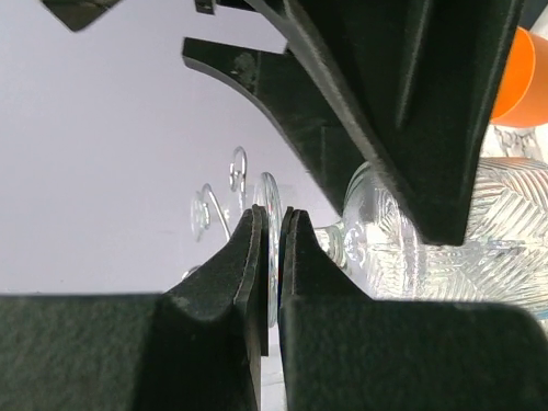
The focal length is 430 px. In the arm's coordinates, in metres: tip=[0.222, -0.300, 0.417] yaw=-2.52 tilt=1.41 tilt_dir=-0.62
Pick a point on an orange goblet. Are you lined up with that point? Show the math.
Orange goblet: pixel (540, 90)
Spot straight below the gripper: (355, 228)
Gap right in the image ≈ -0.047 m, after correcting for the viewing angle (in raw pixels, the point is right of the landing spot)
Gap up in the image ≈ 0.136 m
Image right, in the arm's axes = (cos(yaw), sin(yaw)) = (cos(-2.52), sin(-2.52)) = (-0.813, -0.582)
Image up, in the arm's axes = (-sin(yaw), cos(yaw)) = (0.582, -0.813)
Move = gap right × image right + gap up × image up = -0.047 × (-0.813, -0.582) + 0.136 × (0.582, -0.813) = (0.117, -0.083) m
Goal = tip + move = (0.222, -0.300) + (0.117, -0.083) = (0.339, -0.383) m
Length of the move = √(0.117² + (-0.083)²) = 0.143 m
Lined up (within 0.02 m)? 0.143 ≥ 0.02, so no
